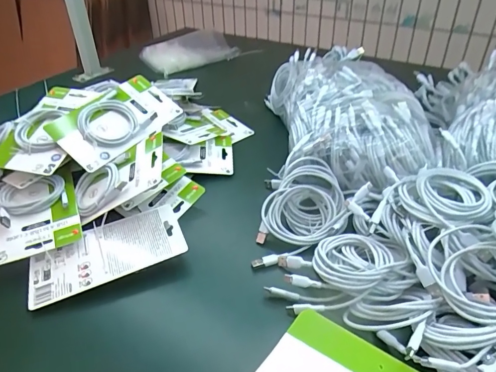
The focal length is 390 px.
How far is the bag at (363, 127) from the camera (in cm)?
65.8
